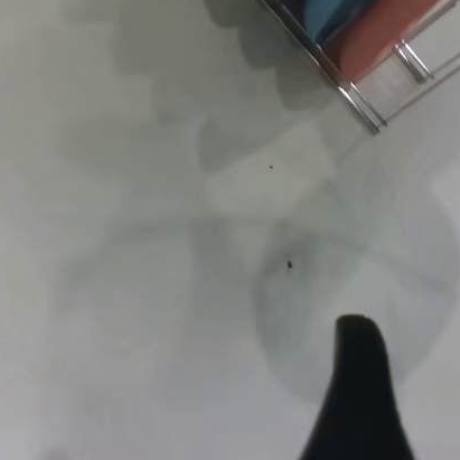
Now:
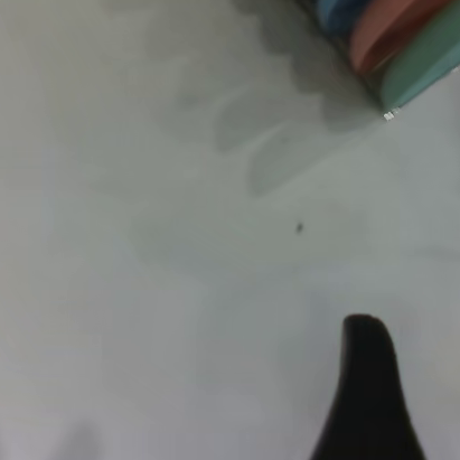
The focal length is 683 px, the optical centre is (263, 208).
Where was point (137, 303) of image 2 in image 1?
[117, 351]
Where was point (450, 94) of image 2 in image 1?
[433, 115]
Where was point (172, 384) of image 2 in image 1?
[160, 444]
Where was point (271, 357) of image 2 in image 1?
[267, 406]
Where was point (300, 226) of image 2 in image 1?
[292, 257]
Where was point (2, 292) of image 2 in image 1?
out of view
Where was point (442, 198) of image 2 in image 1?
[432, 224]
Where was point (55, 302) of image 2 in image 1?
[22, 353]
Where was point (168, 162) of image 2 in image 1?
[148, 187]
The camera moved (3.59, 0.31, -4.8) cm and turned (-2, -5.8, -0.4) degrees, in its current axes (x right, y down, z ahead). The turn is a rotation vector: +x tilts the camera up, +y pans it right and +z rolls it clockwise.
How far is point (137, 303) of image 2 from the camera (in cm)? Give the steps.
Same point in image 1: (117, 351)
Lens distortion: small
Without the rotation = (117, 351) rotated by (2, 5.8, 0.4) degrees = (188, 323)
Disparity in x = 188 - 137 = 51 px
Pixels from centre = 188 - 263 = -75 px
Depth = (focal length * move right - pixels from centre * move ahead) / disparity = (683 * 3.59 - (-75) * (-4.8)) / 51 = (2451.97 - 360) / 51 = 2091.97 / 51 = 41.0 cm
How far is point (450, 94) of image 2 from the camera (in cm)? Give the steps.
Same point in image 1: (433, 115)
Lens distortion: small
Without the rotation = (433, 115) rotated by (2, 5.8, 0.4) degrees = (511, 89)
Disparity in x = 511 - 450 = 61 px
Pixels from centre = 511 - 263 = 248 px
Depth = (focal length * move right - pixels from centre * move ahead) / disparity = (683 * 3.59 - 248 * (-4.8)) / 61 = (2451.97 - (-1190.4)) / 61 = 3642.37 / 61 = 59.7 cm
